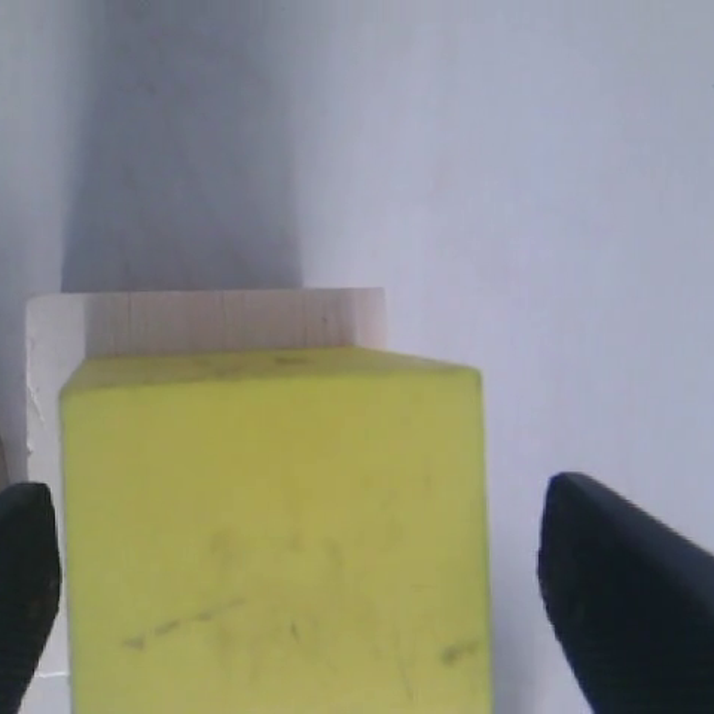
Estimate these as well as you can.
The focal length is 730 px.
> How close are the fingertips to the yellow cube, distance-wise, in meters? No need to be exact. Just the number.
0.02
